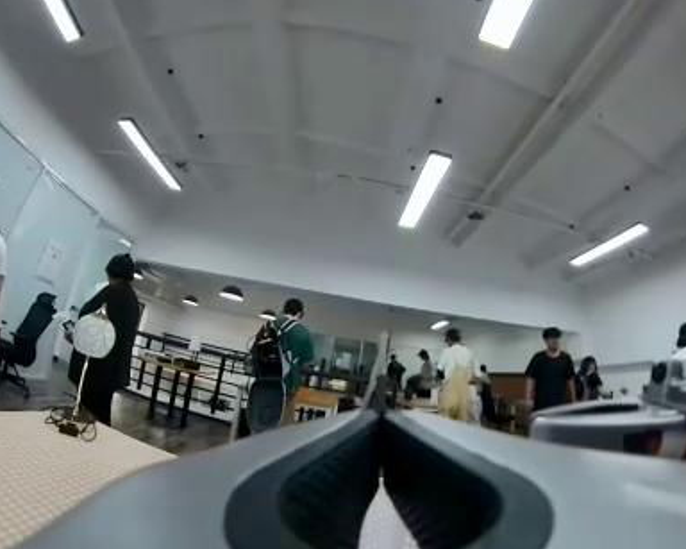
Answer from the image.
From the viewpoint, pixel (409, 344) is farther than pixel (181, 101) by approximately 6.9 ft.
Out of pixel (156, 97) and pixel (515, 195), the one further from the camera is pixel (515, 195).
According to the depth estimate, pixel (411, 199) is 8.2 ft from the camera.
